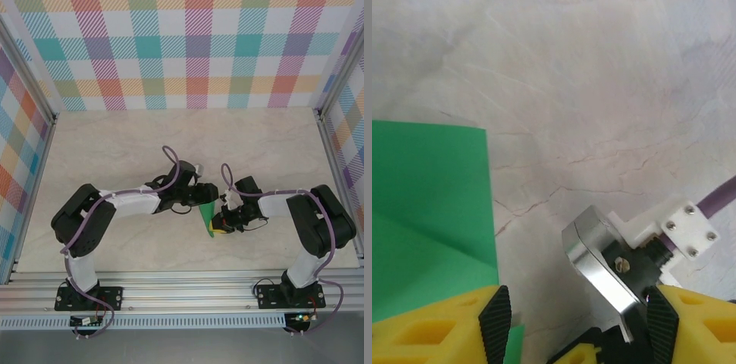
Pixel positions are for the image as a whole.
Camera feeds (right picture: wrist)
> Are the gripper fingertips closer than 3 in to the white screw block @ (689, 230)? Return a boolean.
True
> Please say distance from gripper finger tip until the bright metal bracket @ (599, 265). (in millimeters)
34
